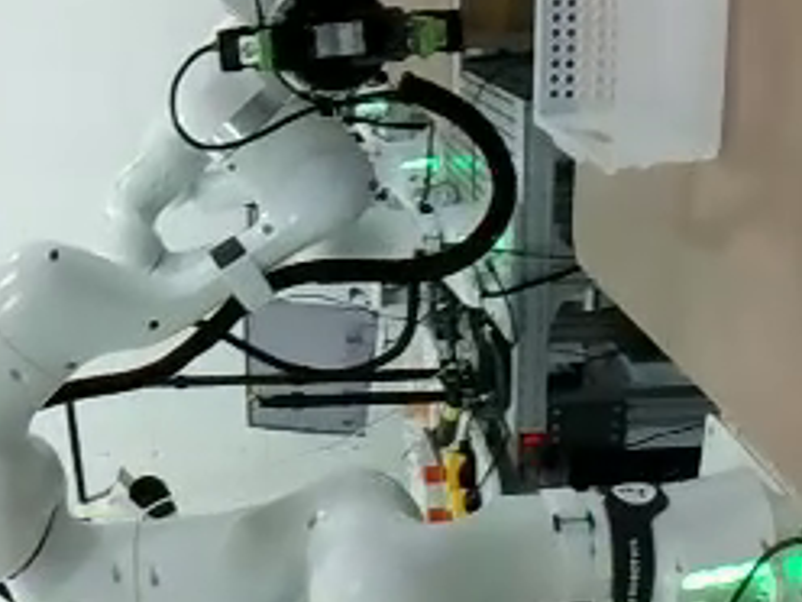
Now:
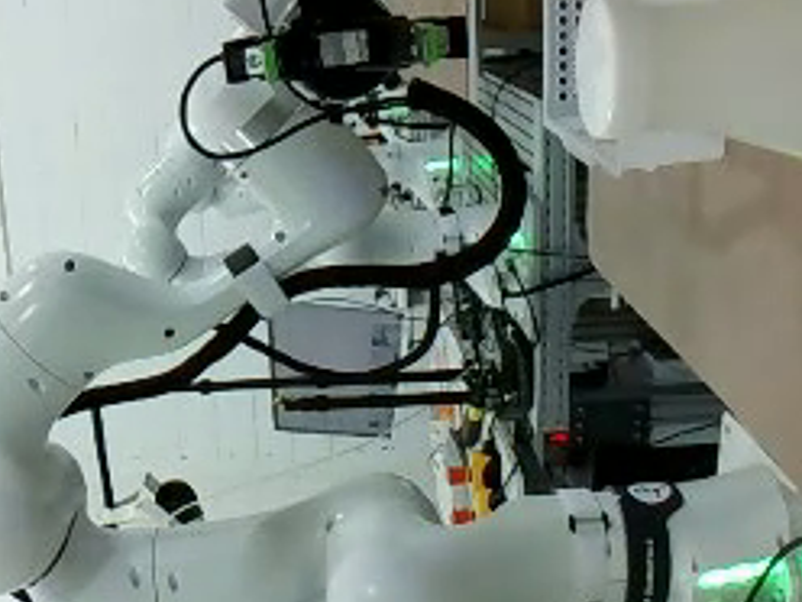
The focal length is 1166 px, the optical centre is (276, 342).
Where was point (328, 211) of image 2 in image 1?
[314, 205]
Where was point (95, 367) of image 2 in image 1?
[78, 358]
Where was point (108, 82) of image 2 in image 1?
[85, 76]
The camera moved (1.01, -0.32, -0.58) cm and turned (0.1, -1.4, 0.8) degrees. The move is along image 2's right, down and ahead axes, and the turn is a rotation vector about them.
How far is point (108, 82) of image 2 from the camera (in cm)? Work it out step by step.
In image 1: (85, 76)
Lens distortion: small
Corrected for the turn = (85, 76) rotated by (-0.1, 1.4, -0.8) degrees = (111, 82)
Disparity in x = 111 - 108 = 3 px, too small to triangulate
Depth by eye ~ 468.2 cm
